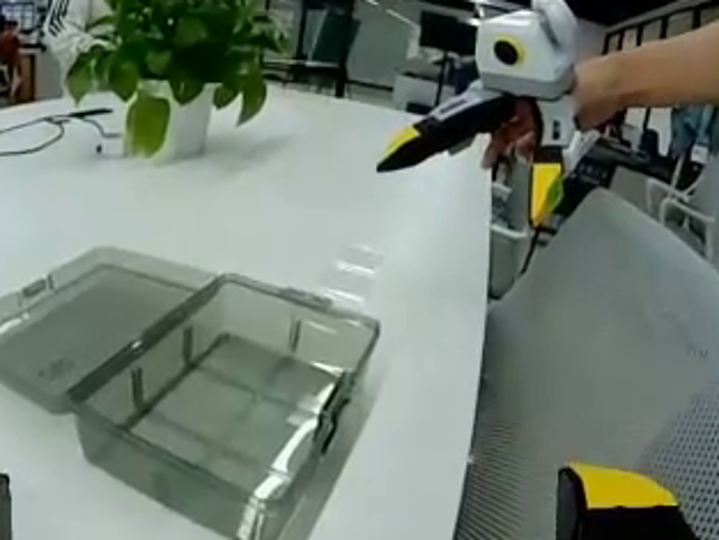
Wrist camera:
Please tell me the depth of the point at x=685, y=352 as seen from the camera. Approximately 22.4 cm.
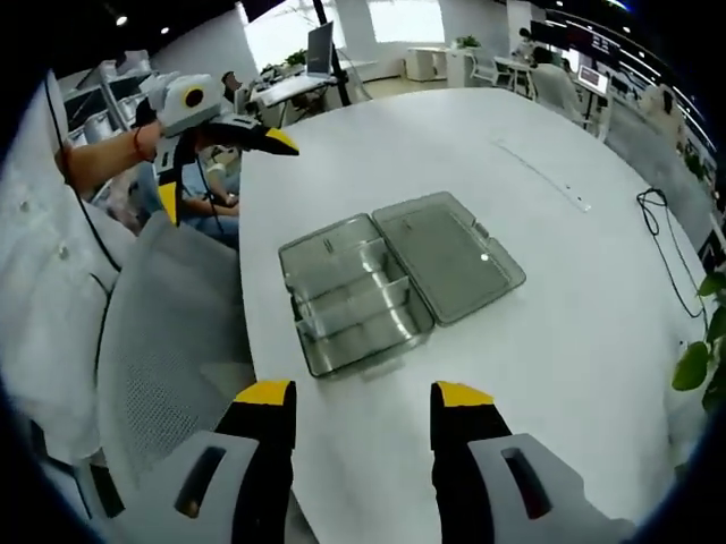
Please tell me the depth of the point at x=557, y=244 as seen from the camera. Approximately 25.8 cm.
